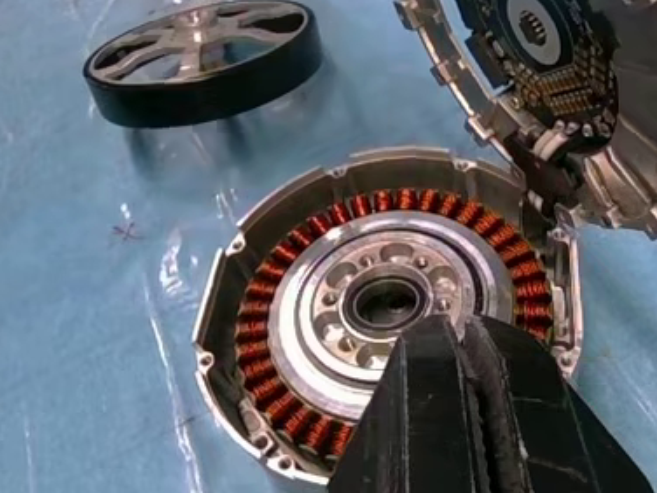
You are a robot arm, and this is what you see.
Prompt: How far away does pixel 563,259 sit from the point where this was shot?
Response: approx. 16 centimeters

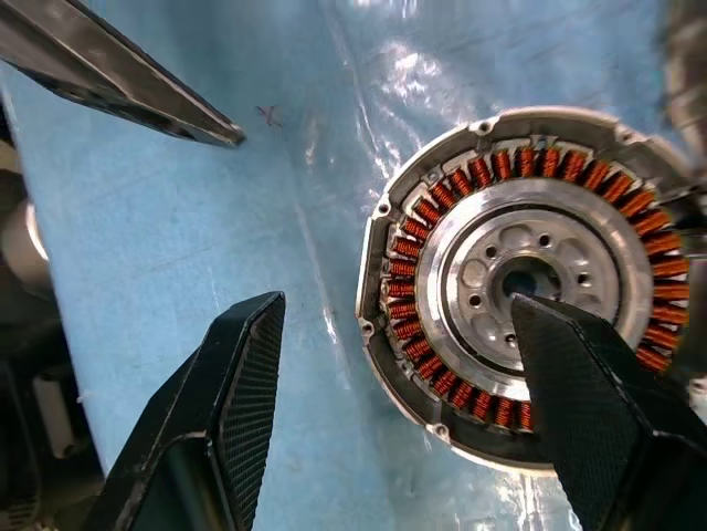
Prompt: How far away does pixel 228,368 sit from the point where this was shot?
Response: approx. 7 centimeters

